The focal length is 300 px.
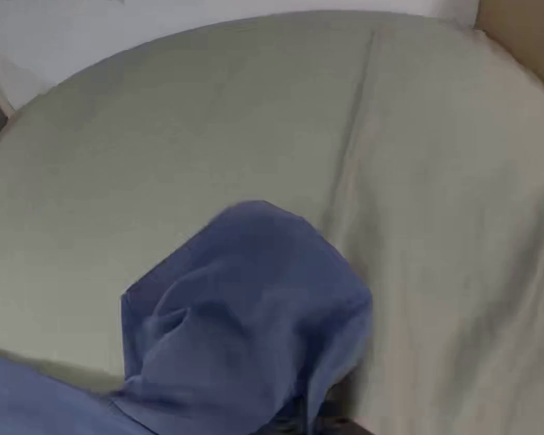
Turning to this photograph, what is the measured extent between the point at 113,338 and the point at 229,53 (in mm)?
481

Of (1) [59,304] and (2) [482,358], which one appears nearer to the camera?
(2) [482,358]

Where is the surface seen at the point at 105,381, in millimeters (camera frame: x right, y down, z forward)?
(-115, 100, 155)

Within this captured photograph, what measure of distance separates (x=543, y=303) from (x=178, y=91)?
0.48 meters

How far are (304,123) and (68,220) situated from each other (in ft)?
0.86

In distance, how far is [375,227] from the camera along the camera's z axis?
0.635 ft

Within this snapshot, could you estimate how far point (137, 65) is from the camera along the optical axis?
23.48 inches

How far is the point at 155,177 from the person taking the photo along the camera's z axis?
0.28 metres

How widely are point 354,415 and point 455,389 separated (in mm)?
59

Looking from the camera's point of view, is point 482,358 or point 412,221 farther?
point 412,221

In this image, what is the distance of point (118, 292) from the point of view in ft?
0.65

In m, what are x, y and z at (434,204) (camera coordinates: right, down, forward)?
(0.119, -0.014, 0.199)

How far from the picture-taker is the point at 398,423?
11.4 cm

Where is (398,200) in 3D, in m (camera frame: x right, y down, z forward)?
(0.093, -0.016, 0.206)

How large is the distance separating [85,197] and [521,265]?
1.322ft

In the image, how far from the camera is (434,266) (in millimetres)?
167

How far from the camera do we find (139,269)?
208mm

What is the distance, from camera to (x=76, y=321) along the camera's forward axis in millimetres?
190

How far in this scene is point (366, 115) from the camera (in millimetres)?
284

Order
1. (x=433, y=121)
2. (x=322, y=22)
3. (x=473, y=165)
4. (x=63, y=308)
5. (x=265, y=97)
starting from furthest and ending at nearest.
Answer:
(x=322, y=22)
(x=265, y=97)
(x=433, y=121)
(x=473, y=165)
(x=63, y=308)

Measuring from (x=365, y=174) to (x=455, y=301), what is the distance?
119mm

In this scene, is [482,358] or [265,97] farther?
[265,97]

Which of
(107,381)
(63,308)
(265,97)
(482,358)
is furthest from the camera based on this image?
(265,97)
